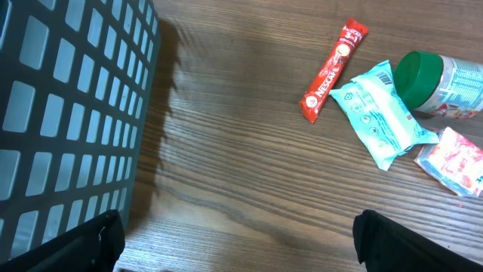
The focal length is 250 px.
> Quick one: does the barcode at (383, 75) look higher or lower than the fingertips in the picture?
higher
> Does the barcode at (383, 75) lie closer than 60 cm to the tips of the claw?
yes
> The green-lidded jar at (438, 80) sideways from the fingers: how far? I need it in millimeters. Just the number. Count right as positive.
+216
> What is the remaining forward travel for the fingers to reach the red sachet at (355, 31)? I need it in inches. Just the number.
11.5
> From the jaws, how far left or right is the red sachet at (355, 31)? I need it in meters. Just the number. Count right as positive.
+0.155
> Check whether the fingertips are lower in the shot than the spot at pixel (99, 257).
no
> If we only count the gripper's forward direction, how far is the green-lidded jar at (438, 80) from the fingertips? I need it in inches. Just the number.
7.7
